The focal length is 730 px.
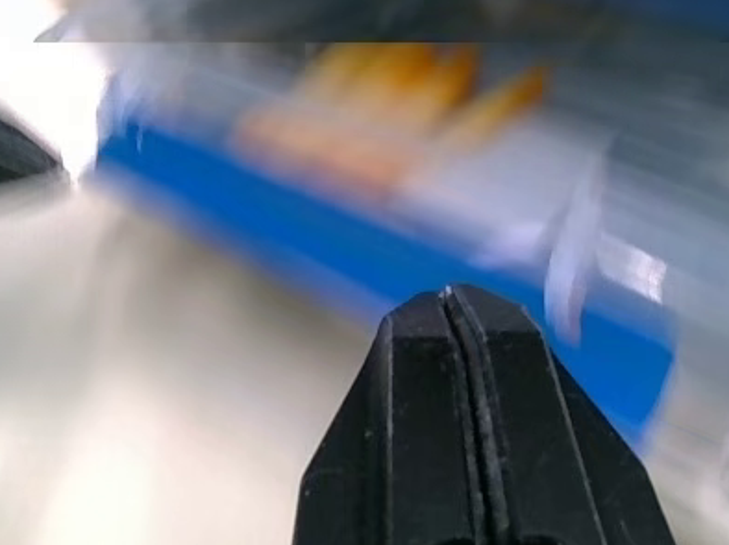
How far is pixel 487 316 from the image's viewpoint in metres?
0.079

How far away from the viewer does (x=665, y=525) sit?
60 millimetres

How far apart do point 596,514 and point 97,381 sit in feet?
0.678

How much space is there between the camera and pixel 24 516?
19.8 cm

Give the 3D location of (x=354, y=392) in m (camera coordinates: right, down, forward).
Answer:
(-0.001, 0.012, 0.074)

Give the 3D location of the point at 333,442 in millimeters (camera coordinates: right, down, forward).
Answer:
(-3, 16, 68)

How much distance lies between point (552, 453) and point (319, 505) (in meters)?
0.020

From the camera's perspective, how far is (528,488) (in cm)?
5.9

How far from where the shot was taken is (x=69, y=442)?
217 millimetres

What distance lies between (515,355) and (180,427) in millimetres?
164

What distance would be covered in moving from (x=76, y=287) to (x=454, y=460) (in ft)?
0.799

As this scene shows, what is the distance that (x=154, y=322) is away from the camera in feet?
0.837

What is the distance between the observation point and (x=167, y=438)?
214 mm

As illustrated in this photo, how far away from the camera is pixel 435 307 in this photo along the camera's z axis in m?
0.083

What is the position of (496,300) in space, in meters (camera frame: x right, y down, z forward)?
(0.015, 0.003, 0.083)

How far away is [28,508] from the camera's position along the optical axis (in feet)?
0.654
